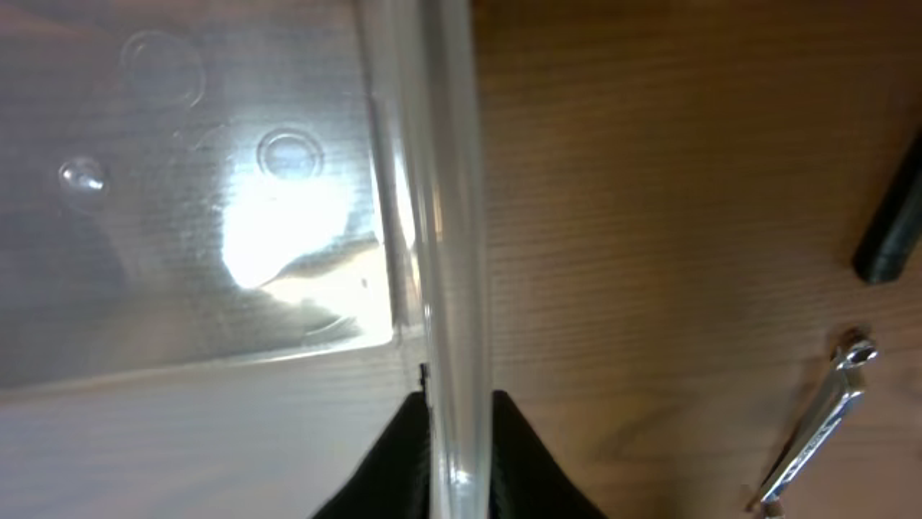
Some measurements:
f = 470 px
1. If the image were rotated by four quarter turns, would the container at 241,202 sit on the right or left?
Left.
2. Cropping away the half of the image without the part of the container at 241,202, which half would be kept, left or right?
Left.
